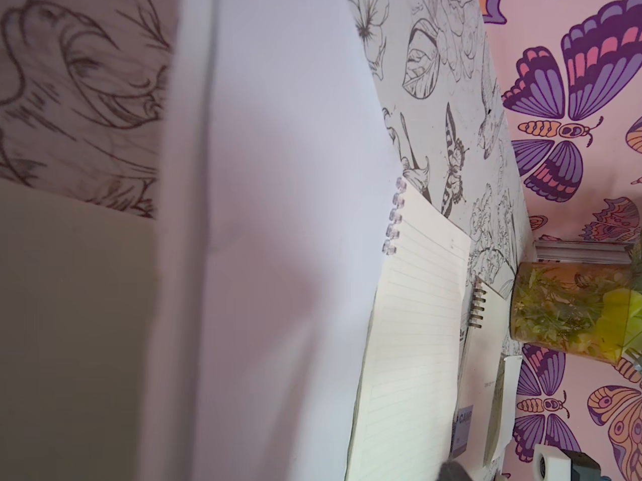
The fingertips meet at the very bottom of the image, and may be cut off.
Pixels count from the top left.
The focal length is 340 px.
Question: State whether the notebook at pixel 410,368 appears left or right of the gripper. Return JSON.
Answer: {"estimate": "right"}

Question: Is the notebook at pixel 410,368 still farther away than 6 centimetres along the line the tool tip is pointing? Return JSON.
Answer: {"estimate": true}

